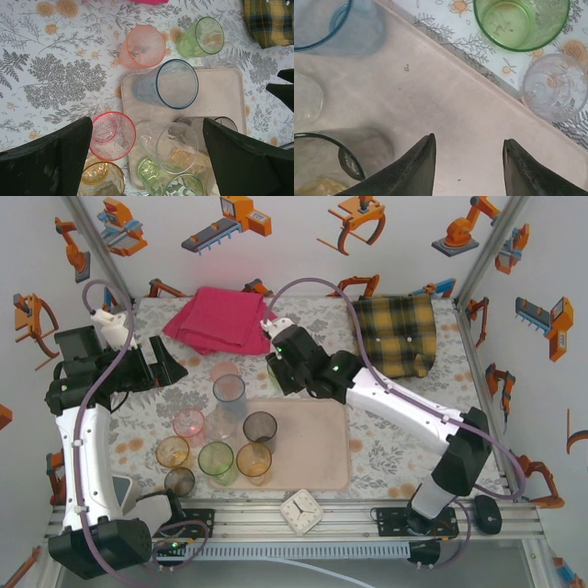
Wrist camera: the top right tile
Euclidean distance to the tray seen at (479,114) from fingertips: 198 mm
